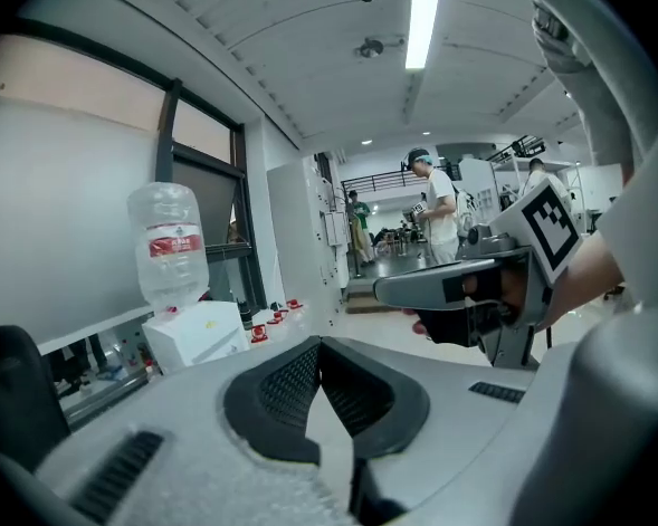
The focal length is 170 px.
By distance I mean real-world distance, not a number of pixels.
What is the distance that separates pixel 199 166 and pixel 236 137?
31.89 inches

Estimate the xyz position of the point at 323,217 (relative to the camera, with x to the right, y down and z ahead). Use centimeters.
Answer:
(-6.4, -54.7, 196.0)

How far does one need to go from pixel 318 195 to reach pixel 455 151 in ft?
20.379

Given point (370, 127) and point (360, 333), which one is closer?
point (360, 333)

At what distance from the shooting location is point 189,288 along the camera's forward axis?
0.483m

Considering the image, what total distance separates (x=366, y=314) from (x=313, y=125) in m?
2.993

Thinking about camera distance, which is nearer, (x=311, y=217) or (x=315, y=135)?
(x=311, y=217)

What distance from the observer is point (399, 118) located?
2.241 m

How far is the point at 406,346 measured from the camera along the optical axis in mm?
1385

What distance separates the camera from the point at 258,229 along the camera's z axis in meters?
1.659

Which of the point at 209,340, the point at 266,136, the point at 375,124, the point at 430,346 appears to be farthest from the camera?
the point at 375,124

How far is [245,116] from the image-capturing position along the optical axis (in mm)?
1421

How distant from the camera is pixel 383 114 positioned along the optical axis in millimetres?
2085

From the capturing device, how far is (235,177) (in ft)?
4.923

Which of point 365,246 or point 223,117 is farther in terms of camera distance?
point 365,246

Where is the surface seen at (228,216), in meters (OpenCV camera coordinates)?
(-1.027, -0.477, 1.520)

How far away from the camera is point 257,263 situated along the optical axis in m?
1.702

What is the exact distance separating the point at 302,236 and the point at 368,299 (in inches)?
54.40

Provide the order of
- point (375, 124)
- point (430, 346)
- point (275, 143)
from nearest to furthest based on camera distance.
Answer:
1. point (430, 346)
2. point (275, 143)
3. point (375, 124)

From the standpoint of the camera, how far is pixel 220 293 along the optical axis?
153.7 cm

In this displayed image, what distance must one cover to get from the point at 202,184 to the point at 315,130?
2.159 metres

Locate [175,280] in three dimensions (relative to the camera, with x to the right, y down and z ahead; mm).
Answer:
(-501, 65, 433)

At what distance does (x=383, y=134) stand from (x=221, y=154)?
2525 millimetres
